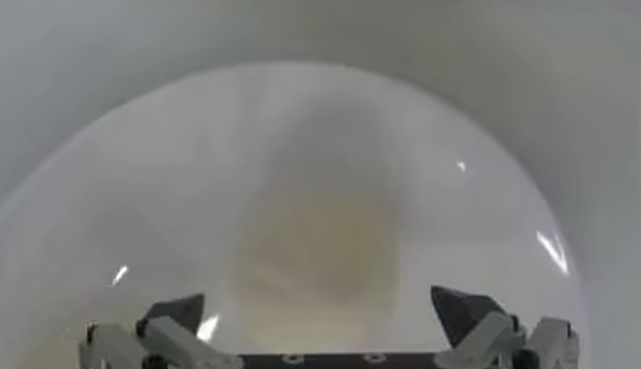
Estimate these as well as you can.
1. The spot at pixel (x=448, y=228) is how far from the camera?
0.287 m
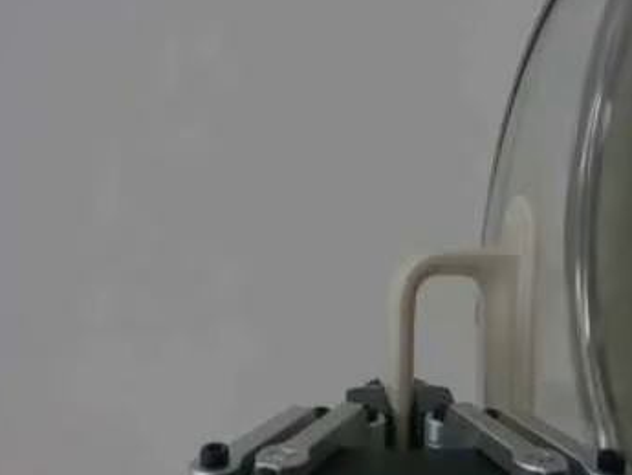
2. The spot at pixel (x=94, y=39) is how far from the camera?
0.560 m
